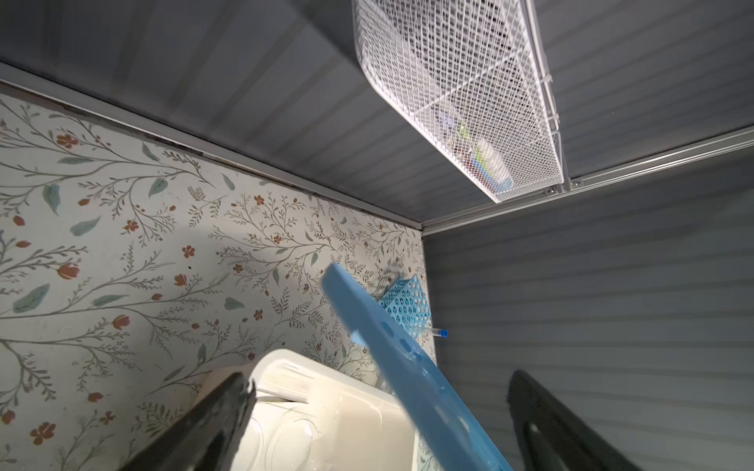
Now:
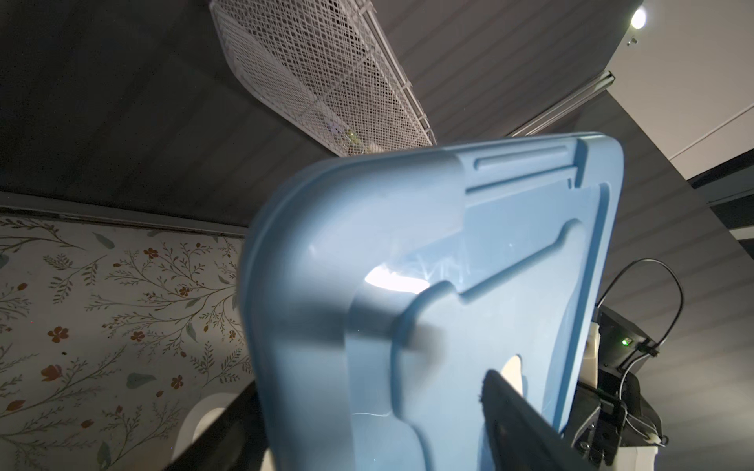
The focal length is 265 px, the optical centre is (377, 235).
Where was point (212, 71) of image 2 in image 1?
[339, 44]
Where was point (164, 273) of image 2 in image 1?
[265, 220]
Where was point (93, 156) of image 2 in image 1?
[232, 110]
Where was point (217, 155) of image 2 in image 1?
[326, 123]
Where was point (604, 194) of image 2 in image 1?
out of view
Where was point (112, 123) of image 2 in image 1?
[250, 84]
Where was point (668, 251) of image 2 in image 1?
out of view
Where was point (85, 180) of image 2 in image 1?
[224, 128]
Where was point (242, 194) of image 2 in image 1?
[340, 162]
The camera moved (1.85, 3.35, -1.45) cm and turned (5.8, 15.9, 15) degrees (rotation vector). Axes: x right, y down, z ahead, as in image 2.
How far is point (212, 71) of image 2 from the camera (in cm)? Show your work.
Match in image 1: (339, 44)
Lens distortion: small, but non-square pixels can throw off triangulation
Depth by eye ≈ 32.0 cm
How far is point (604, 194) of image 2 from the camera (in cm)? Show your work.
Match in image 1: out of view, so can't triangulate
Depth by eye ≈ 16.7 cm
